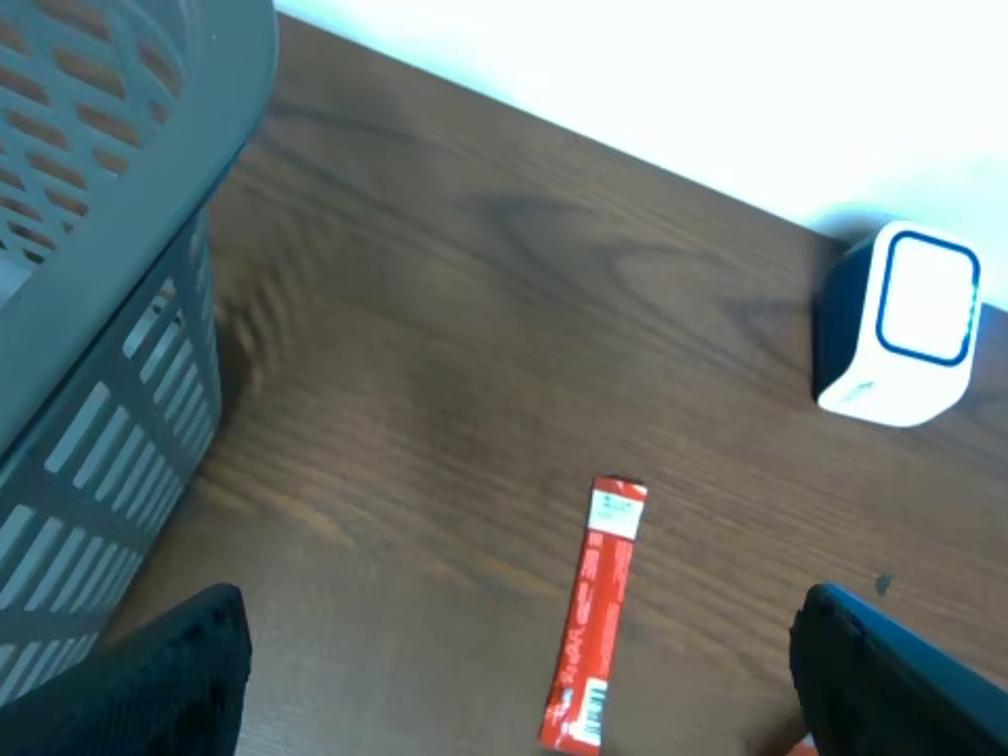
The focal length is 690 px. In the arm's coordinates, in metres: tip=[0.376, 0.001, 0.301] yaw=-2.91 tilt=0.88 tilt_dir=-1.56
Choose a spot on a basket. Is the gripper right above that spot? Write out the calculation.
Basket: at (49, 116)
Spot straight below the gripper: (373, 653)
Gap right in the picture: about -0.145 m
Gap up in the picture: about 0.178 m
Picture right, in the arm's axes = (cos(yaw), sin(yaw)) = (cos(-2.91), sin(-2.91)) = (-0.973, -0.230)
Picture up, in the arm's axes = (-sin(yaw), cos(yaw)) = (0.230, -0.973)
Move = gap right * picture right + gap up * picture up = -0.145 * (-0.973, -0.230) + 0.178 * (0.230, -0.973) = (0.182, -0.140) m
Goal = tip + move = (0.376, 0.001) + (0.182, -0.140) = (0.558, -0.139) m
Distance to move = sqrt(0.182^2 + (-0.140)^2) = 0.230 m
Lined up (within 0.02 m)? 0.230 >= 0.02, so no
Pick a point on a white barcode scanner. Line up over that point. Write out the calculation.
White barcode scanner: at (899, 303)
Spot straight below the gripper: (373, 653)
Gap right in the picture: about 0.321 m
Gap up in the picture: about 0.218 m
Picture right, in the arm's axes = (cos(yaw), sin(yaw)) = (cos(-2.91), sin(-2.91)) = (-0.973, -0.230)
Picture up, in the arm's axes = (-sin(yaw), cos(yaw)) = (0.230, -0.973)
Move = gap right * picture right + gap up * picture up = 0.321 * (-0.973, -0.230) + 0.218 * (0.230, -0.973) = (-0.262, -0.286) m
Goal = tip + move = (0.376, 0.001) + (-0.262, -0.286) = (0.114, -0.285) m
Distance to move = sqrt((-0.262)^2 + (-0.286)^2) = 0.388 m
Lined up before moving (within 0.02 m)? 0.388 >= 0.02, so no
